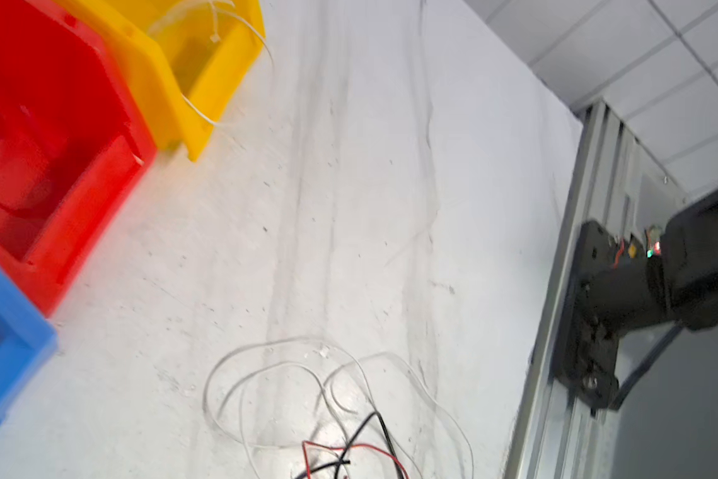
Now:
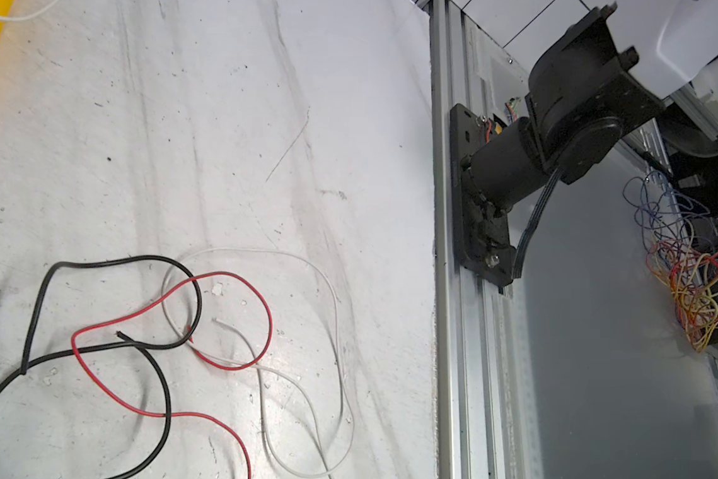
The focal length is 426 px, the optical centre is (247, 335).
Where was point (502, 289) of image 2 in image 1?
[594, 412]
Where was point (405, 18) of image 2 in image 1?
[556, 125]
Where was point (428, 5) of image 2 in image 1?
[585, 112]
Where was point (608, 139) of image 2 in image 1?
out of view
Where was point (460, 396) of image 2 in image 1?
out of view
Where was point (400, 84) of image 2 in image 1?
[536, 192]
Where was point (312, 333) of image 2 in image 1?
[396, 408]
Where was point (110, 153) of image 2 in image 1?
[266, 224]
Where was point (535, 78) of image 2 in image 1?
[671, 227]
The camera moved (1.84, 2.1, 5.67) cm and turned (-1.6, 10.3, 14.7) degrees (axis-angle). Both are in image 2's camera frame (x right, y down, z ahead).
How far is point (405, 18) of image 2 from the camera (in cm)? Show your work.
Same point in image 1: (556, 125)
Lens distortion: small, but non-square pixels can throw off triangulation
Estimated depth ≈ 47.5 cm
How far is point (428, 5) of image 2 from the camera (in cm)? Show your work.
Same point in image 1: (585, 112)
Lens distortion: small, but non-square pixels can throw off triangulation
Estimated depth ≈ 55.2 cm
